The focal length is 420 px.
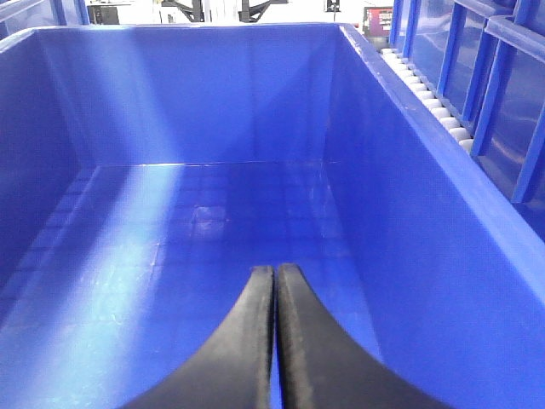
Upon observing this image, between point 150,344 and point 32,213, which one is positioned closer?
point 150,344

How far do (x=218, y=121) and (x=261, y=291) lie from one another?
1.425 ft

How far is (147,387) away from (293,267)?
0.230 meters

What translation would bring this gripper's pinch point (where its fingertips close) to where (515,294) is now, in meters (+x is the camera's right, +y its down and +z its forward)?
(0.088, 0.007, 0.036)

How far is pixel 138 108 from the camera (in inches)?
19.74

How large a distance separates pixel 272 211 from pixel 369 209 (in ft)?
0.463

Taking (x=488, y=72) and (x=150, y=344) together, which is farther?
(x=488, y=72)

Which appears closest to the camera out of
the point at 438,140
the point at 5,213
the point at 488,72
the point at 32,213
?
the point at 438,140

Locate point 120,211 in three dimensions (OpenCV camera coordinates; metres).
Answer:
(-0.168, 0.022, 0.463)

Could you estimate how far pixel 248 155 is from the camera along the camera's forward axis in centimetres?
54.1

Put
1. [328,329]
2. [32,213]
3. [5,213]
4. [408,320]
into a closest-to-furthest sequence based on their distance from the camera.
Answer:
[328,329]
[408,320]
[5,213]
[32,213]

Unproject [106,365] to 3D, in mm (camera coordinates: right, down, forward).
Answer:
(-120, 124, 305)

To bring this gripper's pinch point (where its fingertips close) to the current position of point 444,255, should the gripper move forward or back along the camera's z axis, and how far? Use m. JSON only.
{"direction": "forward", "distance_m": 0.092}

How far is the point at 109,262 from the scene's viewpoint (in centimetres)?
39.7

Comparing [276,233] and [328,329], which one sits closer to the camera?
[328,329]

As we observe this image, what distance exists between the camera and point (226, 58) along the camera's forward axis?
473 mm

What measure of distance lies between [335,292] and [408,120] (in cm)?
16.7

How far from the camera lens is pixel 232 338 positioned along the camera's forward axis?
0.263 ft

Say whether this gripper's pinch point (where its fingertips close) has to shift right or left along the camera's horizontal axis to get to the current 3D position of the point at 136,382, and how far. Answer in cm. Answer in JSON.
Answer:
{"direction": "left", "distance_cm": 9.5}

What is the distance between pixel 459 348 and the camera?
0.198 m

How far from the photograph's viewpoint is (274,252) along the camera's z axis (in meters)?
0.406

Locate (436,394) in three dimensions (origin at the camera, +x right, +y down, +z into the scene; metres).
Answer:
(0.084, 0.106, 0.224)

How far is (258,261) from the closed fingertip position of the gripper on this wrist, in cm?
27.8

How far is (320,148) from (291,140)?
3.9 centimetres

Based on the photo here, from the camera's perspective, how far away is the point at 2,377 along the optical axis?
0.297 meters

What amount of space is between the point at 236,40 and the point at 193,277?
258 millimetres

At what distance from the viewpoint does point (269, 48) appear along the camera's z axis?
46.9cm
